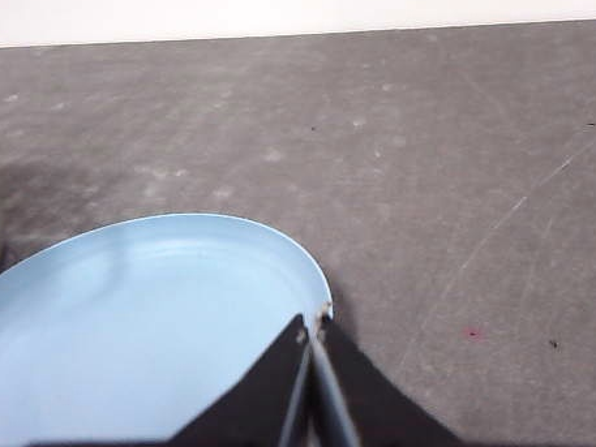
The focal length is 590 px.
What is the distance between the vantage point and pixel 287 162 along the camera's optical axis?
46.5cm

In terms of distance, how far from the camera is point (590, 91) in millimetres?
506

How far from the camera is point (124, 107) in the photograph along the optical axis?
1.995 feet

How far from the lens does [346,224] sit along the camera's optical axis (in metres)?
0.383

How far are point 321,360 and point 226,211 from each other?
12.41 inches

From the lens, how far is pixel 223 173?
46.1 cm

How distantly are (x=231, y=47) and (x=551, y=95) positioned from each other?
39.9 cm

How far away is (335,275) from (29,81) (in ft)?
1.803

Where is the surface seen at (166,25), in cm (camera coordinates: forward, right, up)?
(80.4, -17.9, 27.0)

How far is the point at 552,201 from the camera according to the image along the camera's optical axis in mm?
375

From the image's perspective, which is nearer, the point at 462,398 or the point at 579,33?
the point at 462,398

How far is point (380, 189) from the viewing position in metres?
0.413

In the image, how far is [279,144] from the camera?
1.623ft

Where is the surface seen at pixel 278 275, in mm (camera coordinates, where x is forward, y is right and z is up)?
(331, -11, -29)

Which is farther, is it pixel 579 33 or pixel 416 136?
pixel 579 33

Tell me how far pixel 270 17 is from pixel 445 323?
0.579 meters

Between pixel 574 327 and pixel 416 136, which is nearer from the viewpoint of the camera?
pixel 574 327
